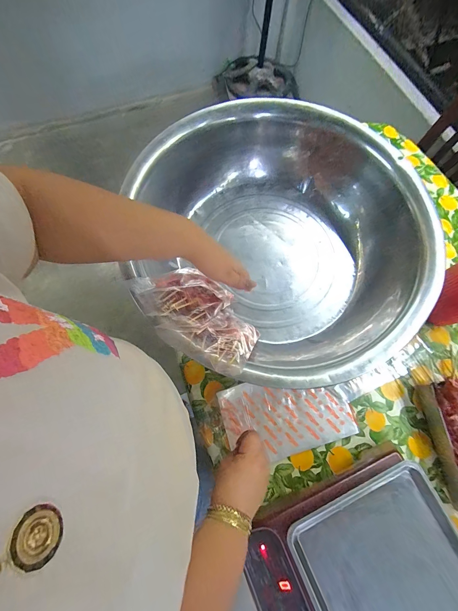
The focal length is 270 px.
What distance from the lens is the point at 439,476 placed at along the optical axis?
526mm

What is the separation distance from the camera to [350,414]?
54.4 cm

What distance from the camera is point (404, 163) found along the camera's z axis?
0.569 m

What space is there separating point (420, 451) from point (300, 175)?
662 millimetres

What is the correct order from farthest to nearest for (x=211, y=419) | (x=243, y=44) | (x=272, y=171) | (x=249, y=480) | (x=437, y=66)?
1. (x=243, y=44)
2. (x=437, y=66)
3. (x=272, y=171)
4. (x=211, y=419)
5. (x=249, y=480)

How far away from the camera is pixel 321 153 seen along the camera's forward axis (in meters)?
0.646

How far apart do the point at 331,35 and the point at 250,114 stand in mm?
1440

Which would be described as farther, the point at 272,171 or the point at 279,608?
the point at 272,171

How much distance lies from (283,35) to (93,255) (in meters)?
1.980

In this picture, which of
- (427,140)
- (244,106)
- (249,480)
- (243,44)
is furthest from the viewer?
(243,44)

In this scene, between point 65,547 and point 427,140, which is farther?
point 427,140

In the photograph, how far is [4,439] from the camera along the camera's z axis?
14.0cm

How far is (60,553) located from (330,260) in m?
0.677

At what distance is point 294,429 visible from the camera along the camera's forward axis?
533mm

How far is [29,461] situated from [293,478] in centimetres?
50.1

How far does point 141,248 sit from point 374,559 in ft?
1.861

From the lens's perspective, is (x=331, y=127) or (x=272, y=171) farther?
(x=272, y=171)

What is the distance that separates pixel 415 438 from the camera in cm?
54.5

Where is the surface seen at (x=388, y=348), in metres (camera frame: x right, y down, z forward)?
(0.263, 0.072, 0.450)

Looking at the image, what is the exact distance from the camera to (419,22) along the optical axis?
4.288ft

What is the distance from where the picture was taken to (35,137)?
1.603m

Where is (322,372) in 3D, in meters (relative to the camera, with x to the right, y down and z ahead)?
(0.153, 0.109, 0.444)

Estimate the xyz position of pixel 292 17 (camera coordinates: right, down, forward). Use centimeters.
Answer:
(35.2, -159.5, 150.8)
